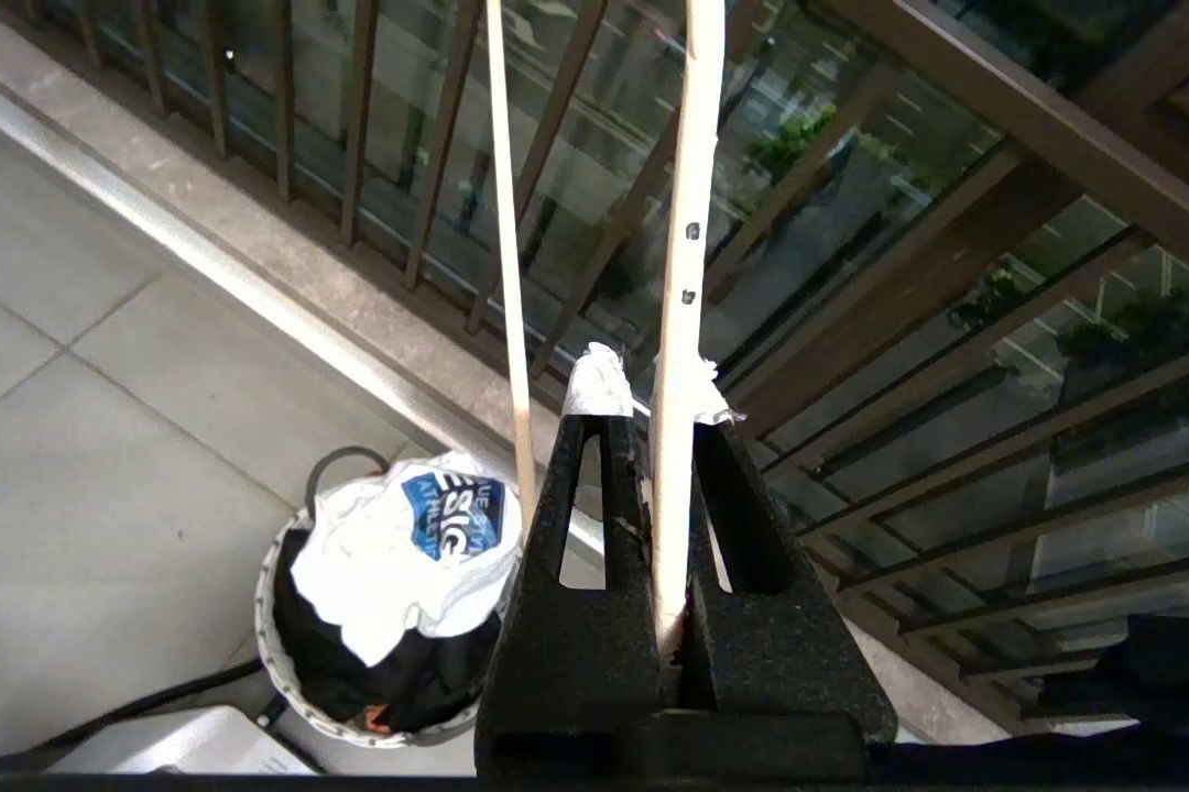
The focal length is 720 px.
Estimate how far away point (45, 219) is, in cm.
140.4
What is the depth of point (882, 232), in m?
0.716
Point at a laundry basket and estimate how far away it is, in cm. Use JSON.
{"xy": [281, 650], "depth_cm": 95.5}
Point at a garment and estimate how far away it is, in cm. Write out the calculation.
Pixel: (411, 545)
Edge pixels: (378, 476), (440, 637)
Span in pixels = sqrt((440 - 378)^2 + (637 - 476)^2) = 173 px
Real span ≈ 22.9 cm
Depth = focal length * real span / span in pixels = 720 * 22.9 / 173 = 95.3 cm
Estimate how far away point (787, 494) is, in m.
1.139
